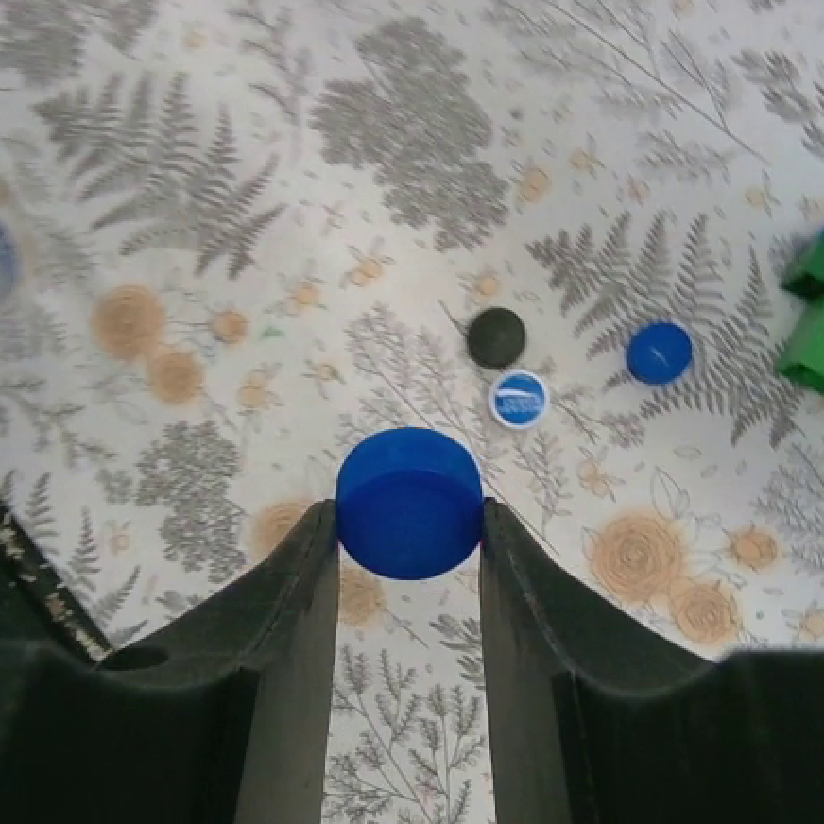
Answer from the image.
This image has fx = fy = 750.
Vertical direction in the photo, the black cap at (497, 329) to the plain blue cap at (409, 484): down.
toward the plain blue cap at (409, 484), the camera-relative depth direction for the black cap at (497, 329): closer
